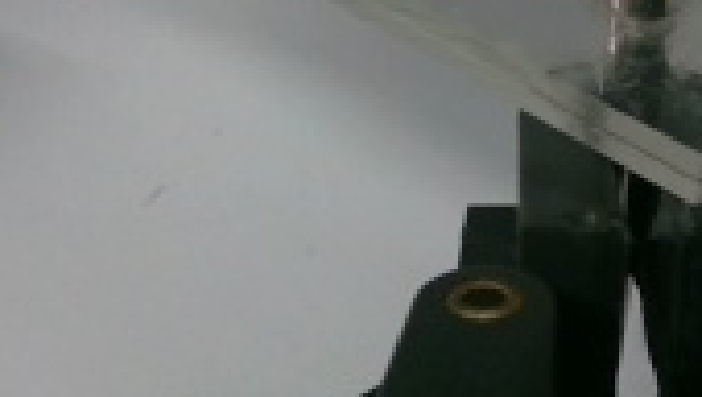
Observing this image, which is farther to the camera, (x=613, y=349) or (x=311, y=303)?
(x=311, y=303)

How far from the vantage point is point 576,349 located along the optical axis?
7.6 centimetres

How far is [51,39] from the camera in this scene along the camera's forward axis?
0.251 m

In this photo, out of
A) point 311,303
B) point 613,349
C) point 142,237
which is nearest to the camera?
point 613,349

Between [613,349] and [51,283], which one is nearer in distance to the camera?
[613,349]

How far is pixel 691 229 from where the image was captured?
7.2 cm

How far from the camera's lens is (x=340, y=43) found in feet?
0.716

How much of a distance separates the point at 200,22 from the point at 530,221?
176 mm

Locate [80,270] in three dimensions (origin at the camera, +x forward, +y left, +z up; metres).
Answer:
(0.206, 0.055, -0.014)

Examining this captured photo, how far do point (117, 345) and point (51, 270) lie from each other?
0.089 feet

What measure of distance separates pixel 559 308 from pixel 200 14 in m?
0.181

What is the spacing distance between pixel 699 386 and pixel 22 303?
0.536 feet

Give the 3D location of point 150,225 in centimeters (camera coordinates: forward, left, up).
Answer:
(20.7, 4.1, -0.5)

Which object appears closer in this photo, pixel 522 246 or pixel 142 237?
pixel 522 246

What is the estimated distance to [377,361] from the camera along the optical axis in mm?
172

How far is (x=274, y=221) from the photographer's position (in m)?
0.197

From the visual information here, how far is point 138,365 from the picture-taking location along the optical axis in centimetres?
18.9

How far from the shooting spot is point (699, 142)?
76 mm

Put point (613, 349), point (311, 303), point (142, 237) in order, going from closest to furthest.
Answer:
point (613, 349) < point (311, 303) < point (142, 237)

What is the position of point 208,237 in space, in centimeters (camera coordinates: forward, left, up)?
(20.0, 2.8, -0.8)

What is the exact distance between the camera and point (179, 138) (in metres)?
0.218
